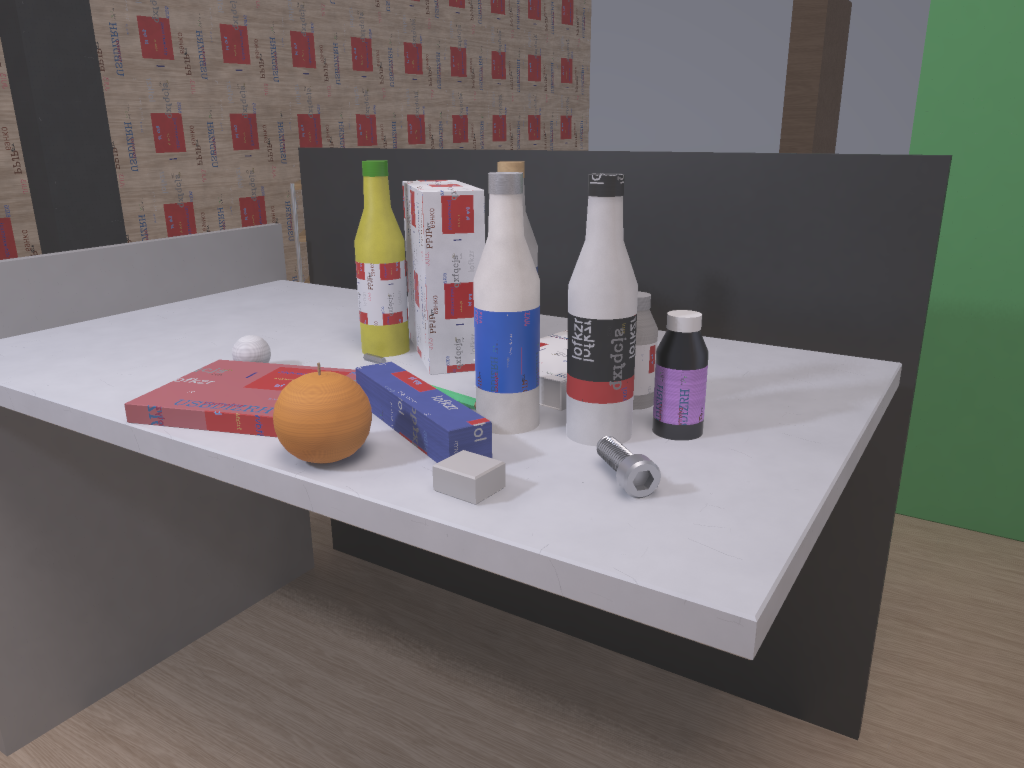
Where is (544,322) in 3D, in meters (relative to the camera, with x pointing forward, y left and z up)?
(1.138, -0.047, 0.088)

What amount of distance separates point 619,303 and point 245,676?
1.03 metres

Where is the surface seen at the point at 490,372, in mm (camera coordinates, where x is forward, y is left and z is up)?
(714, 19, 10)

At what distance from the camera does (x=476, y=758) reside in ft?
3.81

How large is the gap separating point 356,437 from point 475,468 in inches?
4.44

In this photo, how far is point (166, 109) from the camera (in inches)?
128.96

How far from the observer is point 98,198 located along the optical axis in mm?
1875

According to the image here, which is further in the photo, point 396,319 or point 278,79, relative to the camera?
point 278,79

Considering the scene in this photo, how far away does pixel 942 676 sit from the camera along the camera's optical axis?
1.33 meters

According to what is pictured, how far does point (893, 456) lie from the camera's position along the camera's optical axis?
105.3 cm

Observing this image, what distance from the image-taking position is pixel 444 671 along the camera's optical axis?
1.35 metres

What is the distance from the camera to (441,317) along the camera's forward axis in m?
0.89

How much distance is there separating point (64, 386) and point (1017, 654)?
1.54m

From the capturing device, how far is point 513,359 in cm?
70.7

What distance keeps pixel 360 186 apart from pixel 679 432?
0.92 meters

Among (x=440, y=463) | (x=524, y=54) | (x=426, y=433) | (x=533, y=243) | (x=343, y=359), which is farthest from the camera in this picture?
(x=524, y=54)

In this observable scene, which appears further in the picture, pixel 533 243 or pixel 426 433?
pixel 533 243
